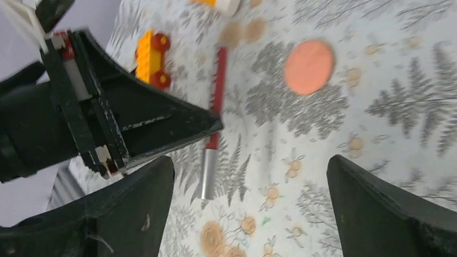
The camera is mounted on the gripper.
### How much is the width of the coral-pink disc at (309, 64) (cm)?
About 5.2 centimetres, judging by the image.

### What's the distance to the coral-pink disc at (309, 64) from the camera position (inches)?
11.8 inches.

